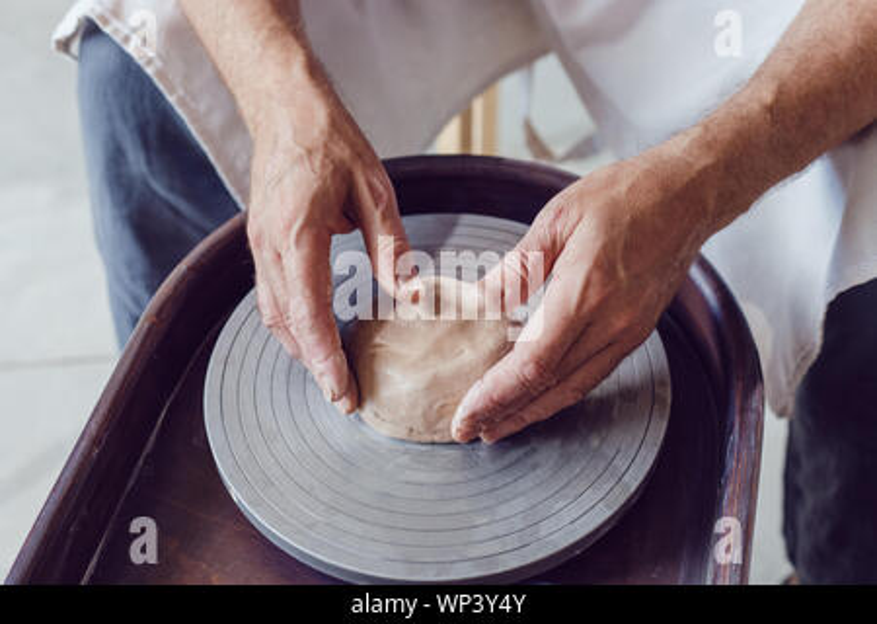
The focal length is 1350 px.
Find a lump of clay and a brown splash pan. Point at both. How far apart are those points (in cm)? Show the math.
Lump of clay: pixel (423, 359), depth ≈ 89.8 cm
Brown splash pan: pixel (228, 548), depth ≈ 85.7 cm
Gap in the image plane ≈ 17.0 cm
Depth gap = 89.8 - 85.7 = 4.1 cm
Distance = sqrt(gap in the image plane^2 + depth gap^2) = sqrt(17.0^2 + 4.1^2) = 17.5 cm
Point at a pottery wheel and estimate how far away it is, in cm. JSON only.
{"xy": [427, 484], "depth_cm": 86.1}
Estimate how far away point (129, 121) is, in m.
1.10
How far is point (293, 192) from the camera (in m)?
0.90
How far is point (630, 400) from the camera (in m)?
0.90
